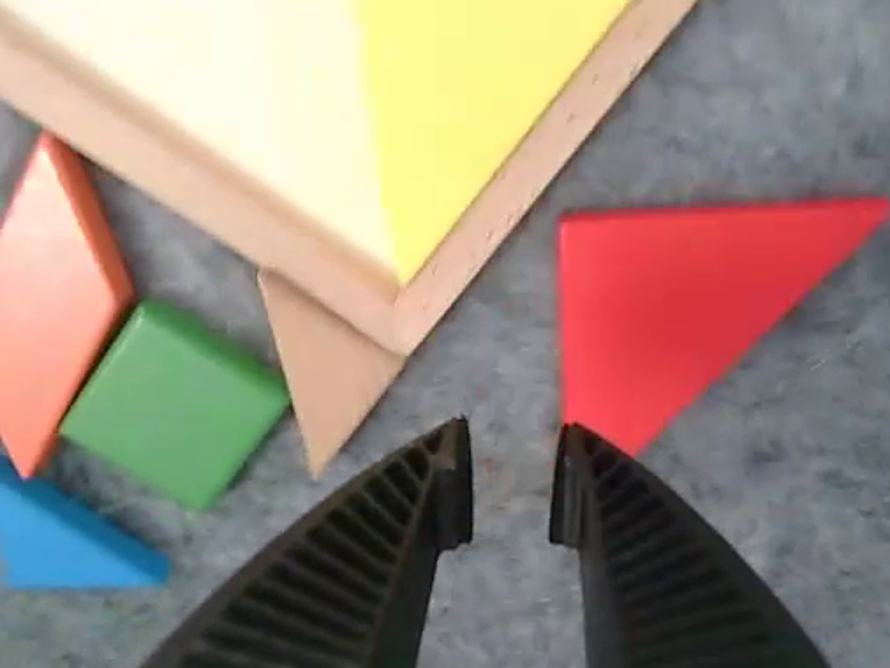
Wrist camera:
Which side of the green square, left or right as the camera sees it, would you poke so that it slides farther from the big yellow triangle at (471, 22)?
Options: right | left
right
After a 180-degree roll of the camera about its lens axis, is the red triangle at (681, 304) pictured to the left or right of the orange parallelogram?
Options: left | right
left
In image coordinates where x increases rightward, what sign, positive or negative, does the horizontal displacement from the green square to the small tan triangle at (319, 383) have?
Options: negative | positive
positive
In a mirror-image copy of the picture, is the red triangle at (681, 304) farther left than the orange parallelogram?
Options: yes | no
yes
